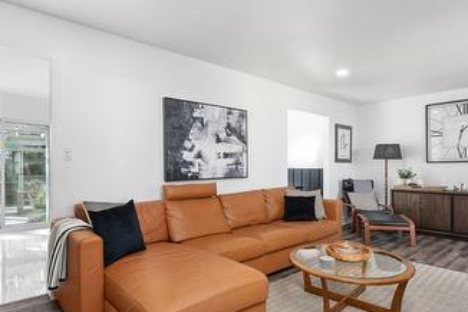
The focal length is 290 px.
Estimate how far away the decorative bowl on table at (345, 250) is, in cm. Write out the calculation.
Edges: (325, 247), (369, 255)
Actual size ~ 37.4 cm
Size in the image = sqrt((369 - 325)**2 + (255 - 247)**2) = 45 px
Depth = focal length * actual size / size in the image = 290 * 37.4 / 45 = 241.0 cm
